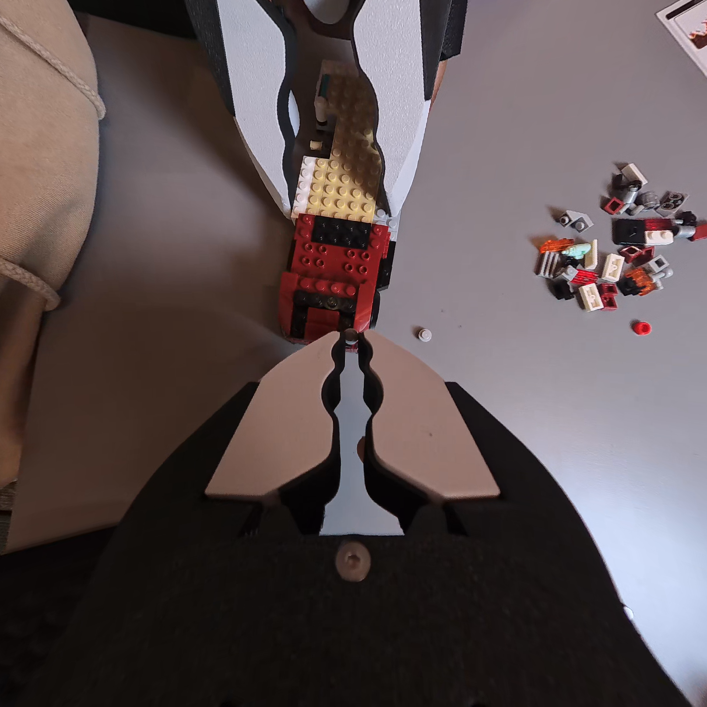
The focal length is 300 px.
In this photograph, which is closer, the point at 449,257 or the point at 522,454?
the point at 522,454

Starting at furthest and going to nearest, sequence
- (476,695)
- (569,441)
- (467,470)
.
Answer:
1. (569,441)
2. (467,470)
3. (476,695)

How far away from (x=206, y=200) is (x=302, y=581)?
0.225m

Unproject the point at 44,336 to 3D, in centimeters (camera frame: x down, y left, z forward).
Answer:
(-1.1, 19.9, 19.1)

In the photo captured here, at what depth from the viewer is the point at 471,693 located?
3.7 centimetres

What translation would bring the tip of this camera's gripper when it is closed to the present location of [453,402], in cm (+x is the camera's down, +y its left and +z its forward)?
(2.3, -3.0, -5.6)

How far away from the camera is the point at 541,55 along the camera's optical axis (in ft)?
0.675

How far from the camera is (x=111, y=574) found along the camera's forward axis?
51mm

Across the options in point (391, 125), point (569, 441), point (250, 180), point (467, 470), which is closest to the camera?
point (467, 470)

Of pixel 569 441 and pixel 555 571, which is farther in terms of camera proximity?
pixel 569 441

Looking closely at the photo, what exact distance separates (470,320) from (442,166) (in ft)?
0.348

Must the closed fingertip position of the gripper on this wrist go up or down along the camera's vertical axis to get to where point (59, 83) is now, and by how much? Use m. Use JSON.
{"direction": "up", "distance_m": 0.146}

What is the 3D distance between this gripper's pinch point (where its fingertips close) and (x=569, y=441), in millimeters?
147

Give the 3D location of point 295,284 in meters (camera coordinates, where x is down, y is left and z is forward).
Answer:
(-0.036, 0.030, 0.152)

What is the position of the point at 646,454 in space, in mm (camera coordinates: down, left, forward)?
(59, -173, 175)

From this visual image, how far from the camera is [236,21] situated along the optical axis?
0.121m

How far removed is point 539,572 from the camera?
0.169 feet

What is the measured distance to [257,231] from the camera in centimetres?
19.6

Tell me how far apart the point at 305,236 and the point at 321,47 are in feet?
0.516

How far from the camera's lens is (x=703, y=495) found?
172mm

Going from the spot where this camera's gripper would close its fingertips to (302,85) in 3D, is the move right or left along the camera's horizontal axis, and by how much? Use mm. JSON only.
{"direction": "left", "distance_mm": 35}

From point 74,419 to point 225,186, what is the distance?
177mm

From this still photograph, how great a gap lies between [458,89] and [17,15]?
0.252 metres

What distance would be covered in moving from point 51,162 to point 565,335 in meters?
0.317

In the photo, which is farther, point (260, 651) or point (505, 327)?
point (505, 327)

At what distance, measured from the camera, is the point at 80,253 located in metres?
0.197

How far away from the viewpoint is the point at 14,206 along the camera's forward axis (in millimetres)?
155
